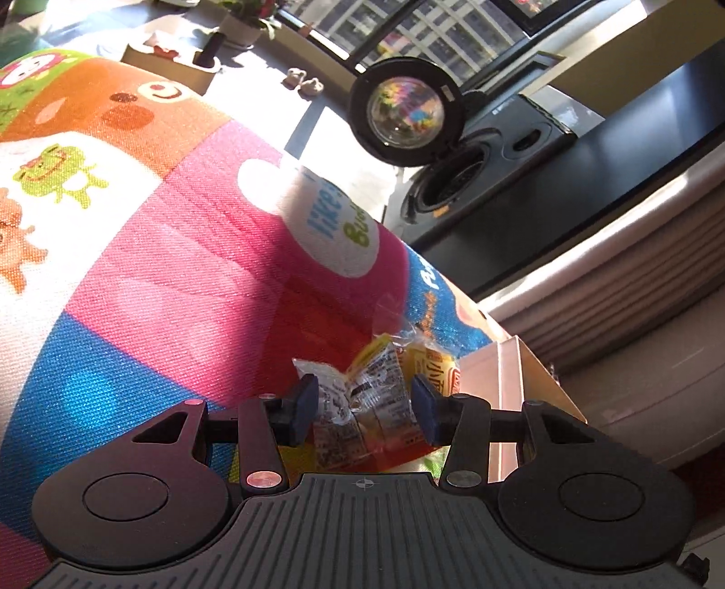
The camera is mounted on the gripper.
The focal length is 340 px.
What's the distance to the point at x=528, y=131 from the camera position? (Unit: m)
Somewhere near 0.880 m.

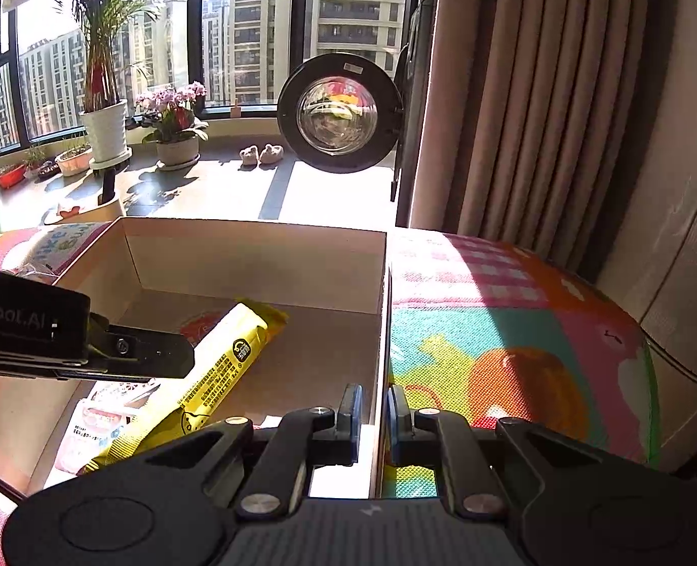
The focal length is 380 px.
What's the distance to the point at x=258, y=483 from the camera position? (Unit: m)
Somewhere near 0.060 m.

